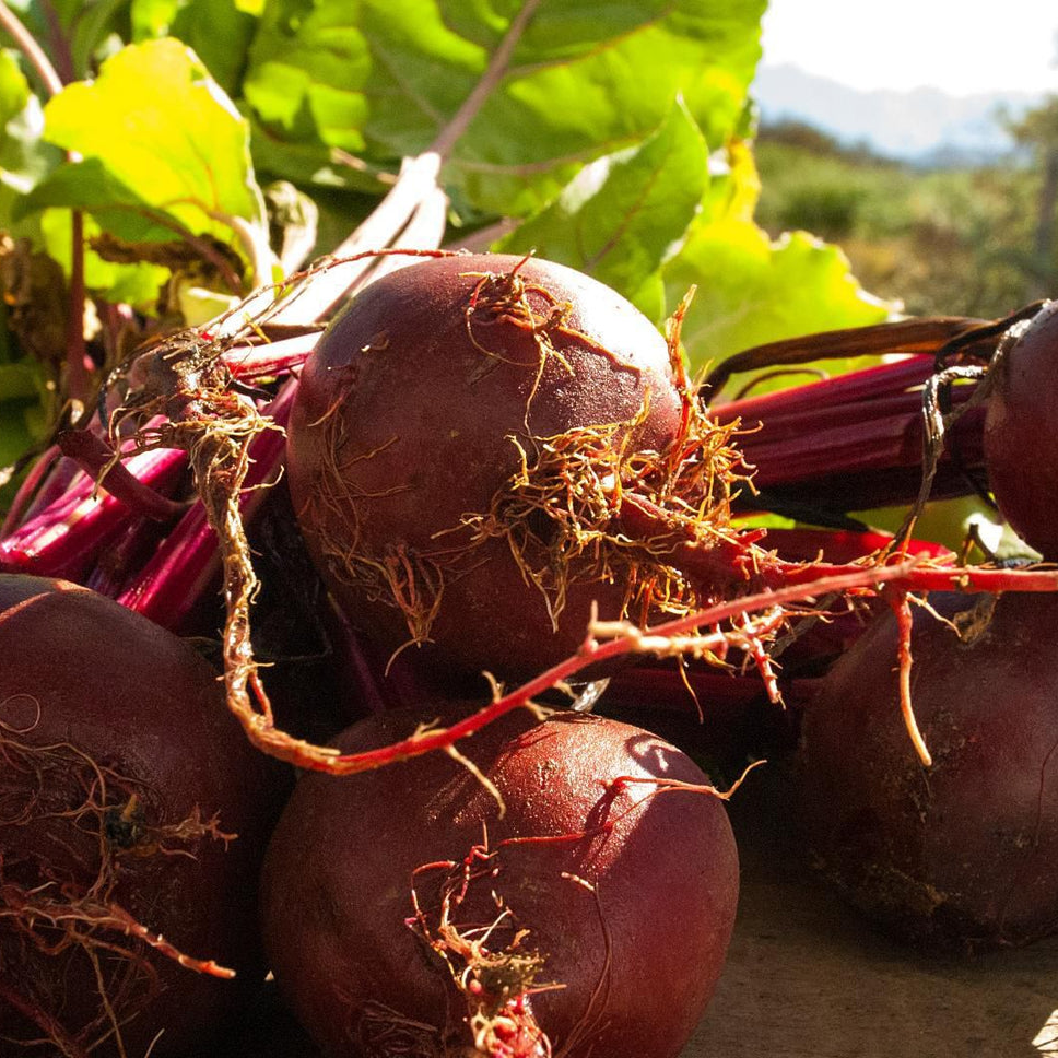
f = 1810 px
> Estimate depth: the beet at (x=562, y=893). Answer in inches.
Estimated at 11.1 inches.
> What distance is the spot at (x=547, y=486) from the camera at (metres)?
0.288 metres.
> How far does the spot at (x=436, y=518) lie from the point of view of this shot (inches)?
It's 11.5 inches away.
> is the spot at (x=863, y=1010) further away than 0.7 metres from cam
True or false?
False.
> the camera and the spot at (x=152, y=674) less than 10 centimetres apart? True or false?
False.
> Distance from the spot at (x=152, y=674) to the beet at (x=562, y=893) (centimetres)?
I'd say 7.8 centimetres.
